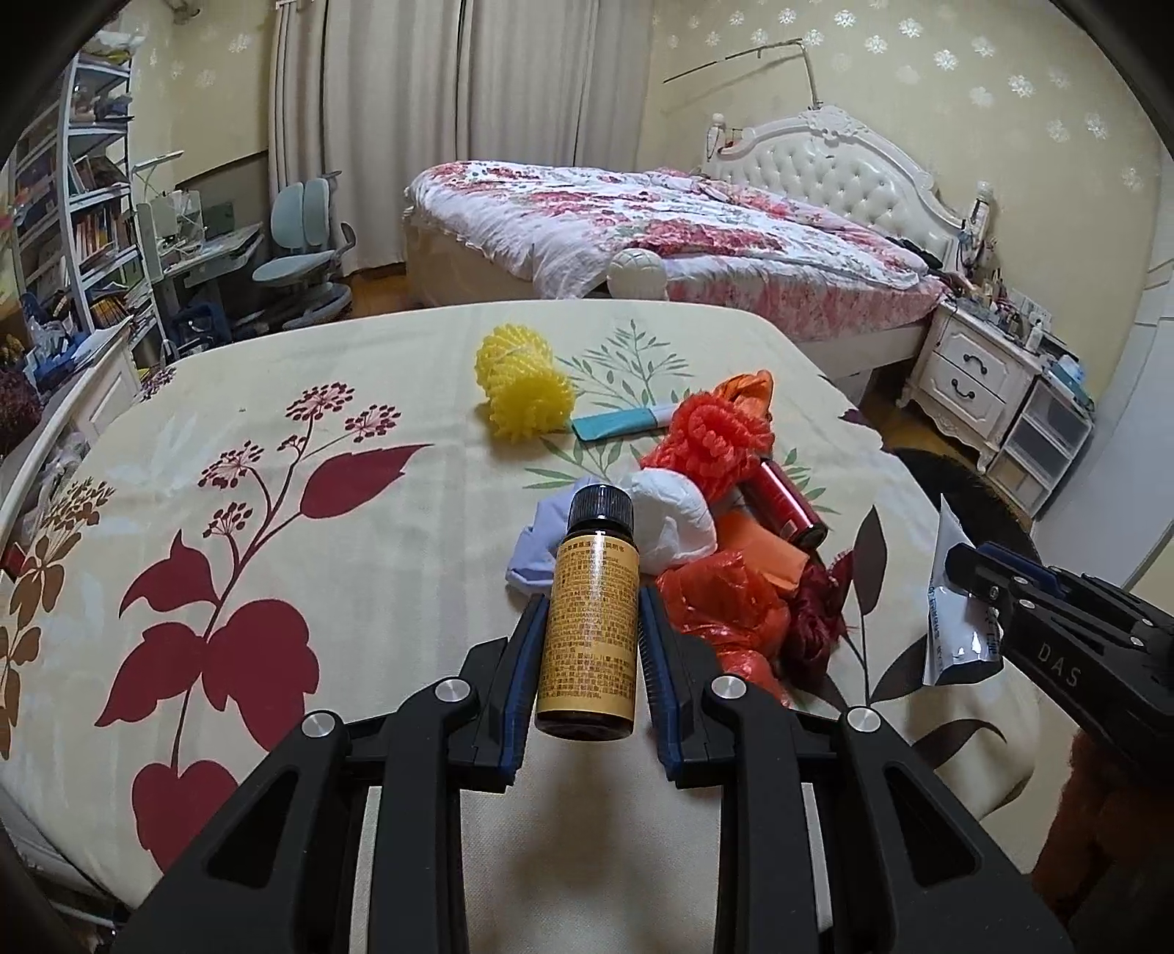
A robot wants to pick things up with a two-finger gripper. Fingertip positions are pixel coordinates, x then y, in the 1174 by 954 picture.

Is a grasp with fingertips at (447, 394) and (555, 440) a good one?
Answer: No

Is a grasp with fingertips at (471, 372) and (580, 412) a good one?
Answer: Yes

